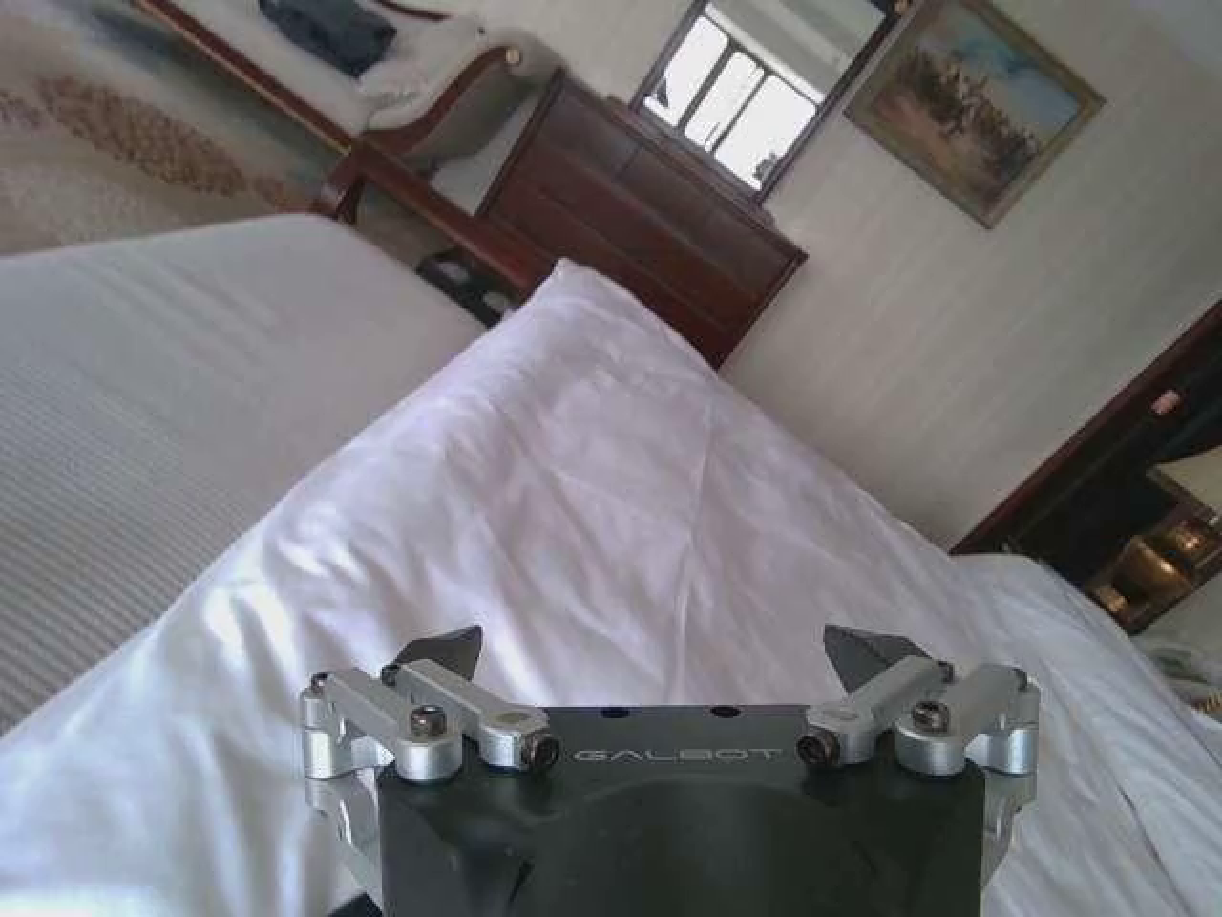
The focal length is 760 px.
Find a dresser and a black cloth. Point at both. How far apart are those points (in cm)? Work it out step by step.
Dresser: at (592, 190), depth ≈ 286.0 cm
Black cloth: at (340, 33), depth ≈ 266.2 cm
Offset across the image ≈ 102.0 cm
Depth offset = 286.0 - 266.2 = 19.8 cm
Total distance = √(offset across the image² + depth offset²) = √(102.0² + 19.8²) = 103.9 cm
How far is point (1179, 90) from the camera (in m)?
2.899
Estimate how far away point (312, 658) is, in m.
0.433
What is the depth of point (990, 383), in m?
3.408
